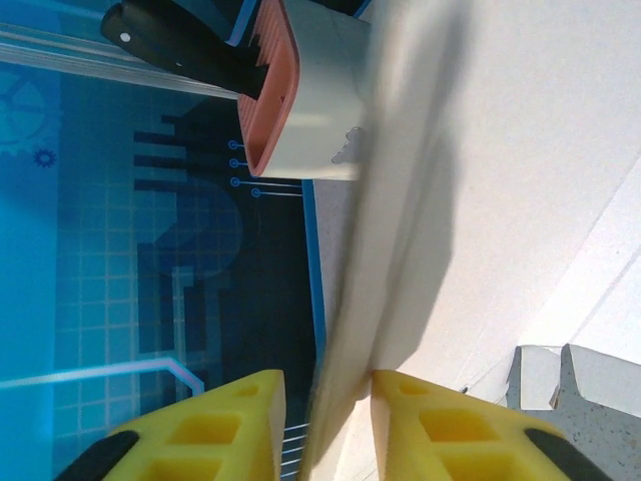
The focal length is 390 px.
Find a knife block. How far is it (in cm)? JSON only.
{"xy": [301, 130], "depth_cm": 32.7}
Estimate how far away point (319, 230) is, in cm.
70.0
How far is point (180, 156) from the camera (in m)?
0.688
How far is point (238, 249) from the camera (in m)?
0.705
